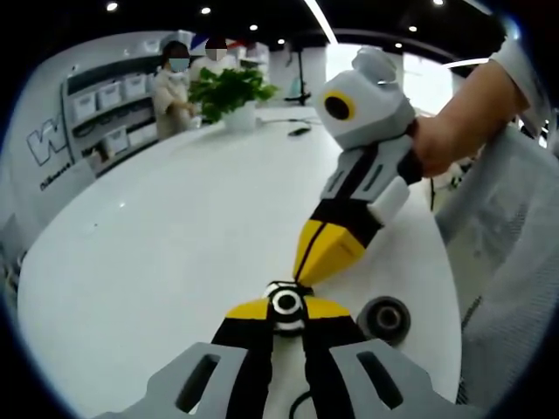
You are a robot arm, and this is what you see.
(1) Say whether point x=157, y=147 is located less than 10 inches from the camera that shot this. Yes or no?
Solution: No.
(2) Report the point-to-point distance between the small wheel @ x=287, y=302 and point x=140, y=215.
Solution: My estimate is 11.7 inches.
(3) For the small wheel @ x=287, y=302 and point x=328, y=156, whose distance to the camera is larger?
Solution: Point x=328, y=156, by depth.
